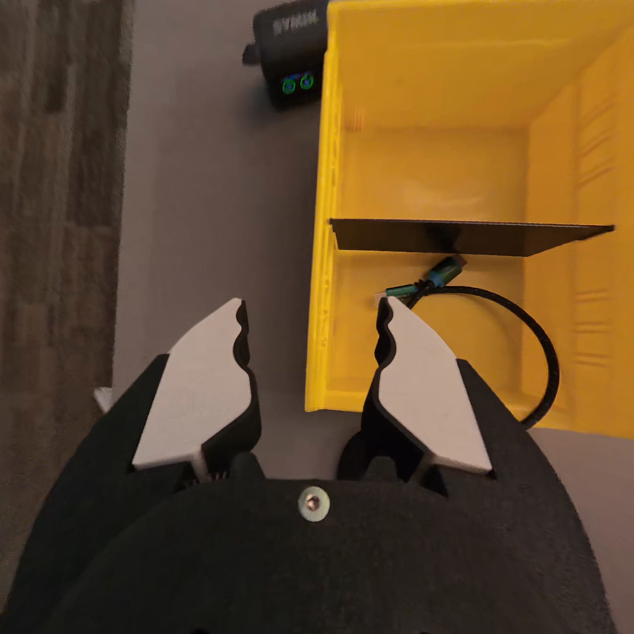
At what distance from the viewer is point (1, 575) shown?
107.5 cm

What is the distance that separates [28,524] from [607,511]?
5.839ft

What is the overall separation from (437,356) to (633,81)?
254mm

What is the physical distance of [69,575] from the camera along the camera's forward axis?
4.3 cm

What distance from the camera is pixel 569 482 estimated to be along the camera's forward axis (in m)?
0.252

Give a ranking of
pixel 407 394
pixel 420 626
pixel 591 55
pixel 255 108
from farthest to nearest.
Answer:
pixel 255 108 > pixel 591 55 > pixel 407 394 > pixel 420 626

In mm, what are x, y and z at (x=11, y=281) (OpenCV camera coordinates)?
(-1298, -149, 1129)

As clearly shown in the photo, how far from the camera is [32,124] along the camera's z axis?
115.6 centimetres

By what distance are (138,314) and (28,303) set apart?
1.308 meters

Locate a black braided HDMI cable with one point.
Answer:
[535, 329]

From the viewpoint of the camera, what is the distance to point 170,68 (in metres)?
0.303

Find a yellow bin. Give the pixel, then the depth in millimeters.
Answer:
(322, 240), 188 millimeters

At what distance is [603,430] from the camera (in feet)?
0.607

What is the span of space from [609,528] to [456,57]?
43.2cm

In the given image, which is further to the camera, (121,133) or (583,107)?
(121,133)

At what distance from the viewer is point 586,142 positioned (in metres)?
0.205

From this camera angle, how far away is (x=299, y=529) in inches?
1.81

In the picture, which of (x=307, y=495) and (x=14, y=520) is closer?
(x=307, y=495)

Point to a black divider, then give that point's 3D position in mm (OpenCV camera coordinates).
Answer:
(480, 236), at (133, -65, 216)

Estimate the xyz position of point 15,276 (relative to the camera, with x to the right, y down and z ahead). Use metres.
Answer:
(-1.278, -0.172, 1.128)
